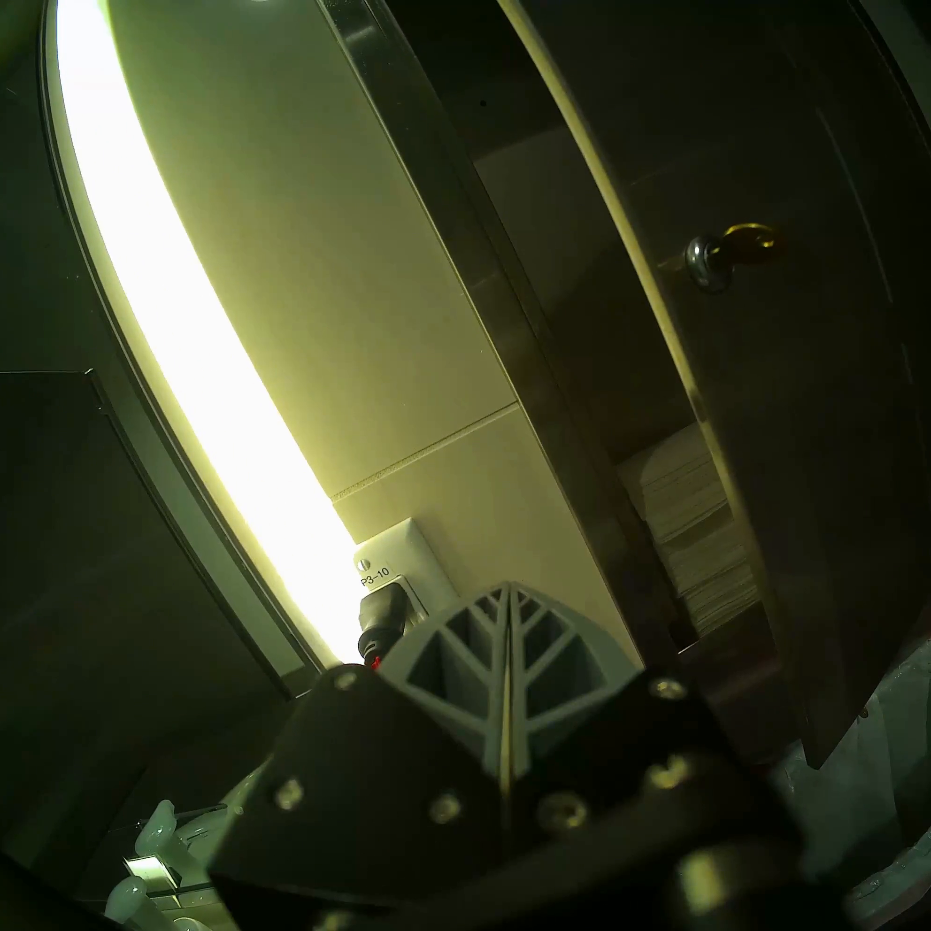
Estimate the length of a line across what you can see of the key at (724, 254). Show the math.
Real size ≈ 2.9 cm
Endpoints: (691, 276), (768, 226)
Size in the image = √((768 - 691)² + (276 - 226)²) = 92 px
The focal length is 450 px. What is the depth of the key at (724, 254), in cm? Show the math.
Depth = focal length · real size / size in the image = 450 · 2.9 / 92 = 14.2 cm
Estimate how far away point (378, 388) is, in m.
0.249
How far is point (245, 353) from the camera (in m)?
0.235
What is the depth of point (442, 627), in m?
0.098
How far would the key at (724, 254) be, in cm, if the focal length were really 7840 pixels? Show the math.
Depth = focal length · real size / size in the image = 7840 · 2.9 / 92 = 247.1 cm
